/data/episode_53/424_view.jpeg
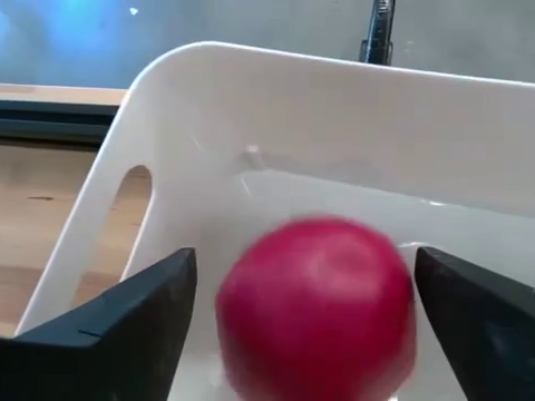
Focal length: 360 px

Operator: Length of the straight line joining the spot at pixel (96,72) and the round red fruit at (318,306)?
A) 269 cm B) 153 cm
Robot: B) 153 cm
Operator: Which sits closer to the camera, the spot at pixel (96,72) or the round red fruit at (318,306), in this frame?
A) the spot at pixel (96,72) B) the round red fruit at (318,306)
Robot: B) the round red fruit at (318,306)
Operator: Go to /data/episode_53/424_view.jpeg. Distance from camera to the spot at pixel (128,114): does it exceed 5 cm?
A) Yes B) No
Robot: A) Yes
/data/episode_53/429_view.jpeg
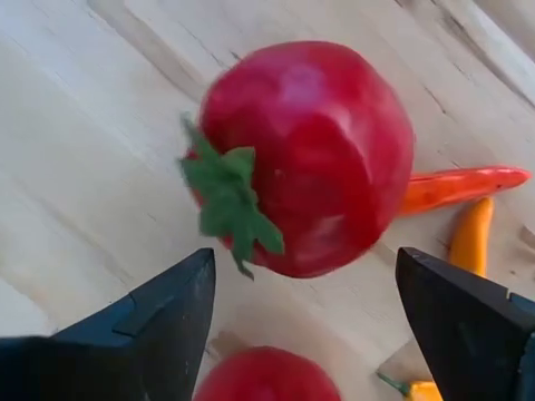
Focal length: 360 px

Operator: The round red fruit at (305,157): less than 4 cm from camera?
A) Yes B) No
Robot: B) No
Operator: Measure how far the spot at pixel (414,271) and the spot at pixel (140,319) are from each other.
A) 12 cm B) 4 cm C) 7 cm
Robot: C) 7 cm
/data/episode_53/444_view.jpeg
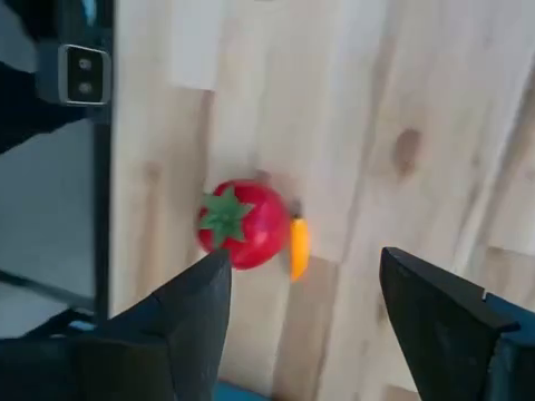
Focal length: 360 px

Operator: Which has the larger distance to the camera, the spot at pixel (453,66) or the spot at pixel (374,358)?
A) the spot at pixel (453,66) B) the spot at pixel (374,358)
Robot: B) the spot at pixel (374,358)
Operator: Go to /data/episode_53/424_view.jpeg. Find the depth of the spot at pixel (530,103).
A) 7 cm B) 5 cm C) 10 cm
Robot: C) 10 cm
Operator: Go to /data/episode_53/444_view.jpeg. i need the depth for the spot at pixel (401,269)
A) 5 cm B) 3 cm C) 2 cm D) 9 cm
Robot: D) 9 cm
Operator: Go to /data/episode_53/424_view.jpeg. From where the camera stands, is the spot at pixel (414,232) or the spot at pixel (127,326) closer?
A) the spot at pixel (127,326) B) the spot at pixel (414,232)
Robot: A) the spot at pixel (127,326)
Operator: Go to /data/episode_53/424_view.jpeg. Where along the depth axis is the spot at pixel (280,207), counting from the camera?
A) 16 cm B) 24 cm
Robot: A) 16 cm
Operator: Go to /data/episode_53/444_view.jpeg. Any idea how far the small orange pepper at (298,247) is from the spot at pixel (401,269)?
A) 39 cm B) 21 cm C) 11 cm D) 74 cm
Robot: B) 21 cm
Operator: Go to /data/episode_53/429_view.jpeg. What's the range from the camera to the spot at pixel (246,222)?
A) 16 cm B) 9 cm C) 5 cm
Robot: B) 9 cm
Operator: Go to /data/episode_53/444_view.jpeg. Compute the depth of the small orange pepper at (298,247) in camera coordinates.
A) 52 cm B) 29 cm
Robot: B) 29 cm
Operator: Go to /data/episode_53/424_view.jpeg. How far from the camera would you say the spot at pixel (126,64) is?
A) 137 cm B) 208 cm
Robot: A) 137 cm
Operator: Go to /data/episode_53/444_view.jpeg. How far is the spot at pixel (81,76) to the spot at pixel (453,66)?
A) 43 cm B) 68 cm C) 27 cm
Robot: C) 27 cm
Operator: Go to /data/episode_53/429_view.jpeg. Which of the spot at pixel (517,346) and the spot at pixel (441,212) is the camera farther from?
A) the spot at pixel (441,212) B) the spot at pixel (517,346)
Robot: A) the spot at pixel (441,212)
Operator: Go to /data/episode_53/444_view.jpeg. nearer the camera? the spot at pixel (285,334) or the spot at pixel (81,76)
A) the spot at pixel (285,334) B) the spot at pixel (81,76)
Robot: B) the spot at pixel (81,76)
